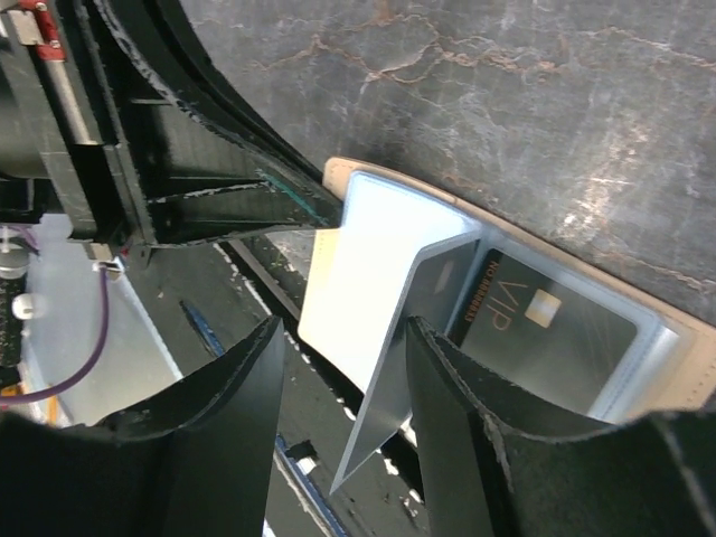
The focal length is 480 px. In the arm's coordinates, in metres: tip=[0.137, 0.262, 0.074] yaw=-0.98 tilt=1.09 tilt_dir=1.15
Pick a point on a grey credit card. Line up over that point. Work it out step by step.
Grey credit card: pixel (530, 329)
Spot straight below the gripper: (442, 311)
Gap right in the picture: about 0.032 m
Gap up in the picture: about -0.004 m
Picture right, in the arm's axes = (cos(yaw), sin(yaw)) = (cos(-0.98), sin(-0.98)) = (0.557, -0.830)
Picture up, in the arm's axes = (-sin(yaw), cos(yaw)) = (0.830, 0.557)
Move = gap right * picture right + gap up * picture up = 0.032 * (0.557, -0.830) + (-0.004) * (0.830, 0.557) = (0.015, -0.029) m
Goal = tip + move = (0.137, 0.262) + (0.015, -0.029) = (0.152, 0.233) m
Distance to move = sqrt(0.015^2 + (-0.029)^2) = 0.033 m
Lined up to begin with (within 0.02 m)? 0.033 >= 0.02, so no
